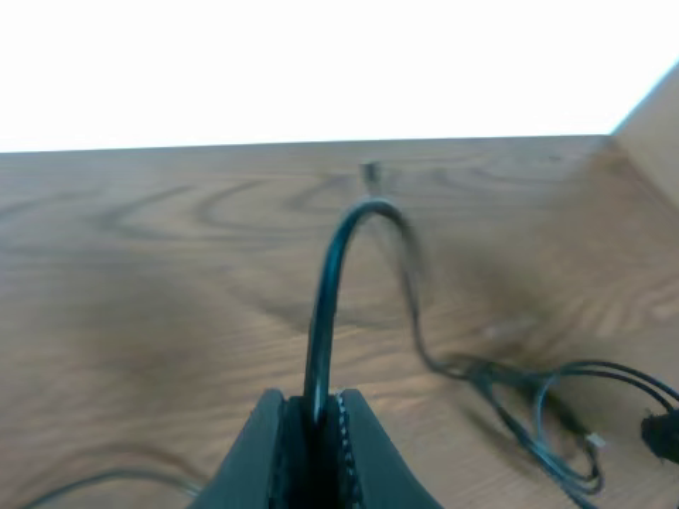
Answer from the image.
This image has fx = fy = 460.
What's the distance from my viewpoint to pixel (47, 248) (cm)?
39.3

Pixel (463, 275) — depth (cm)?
54.8

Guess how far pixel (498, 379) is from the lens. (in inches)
18.6

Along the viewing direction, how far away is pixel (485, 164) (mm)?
713

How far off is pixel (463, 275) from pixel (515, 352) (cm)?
10.3

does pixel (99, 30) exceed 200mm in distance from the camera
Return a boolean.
true

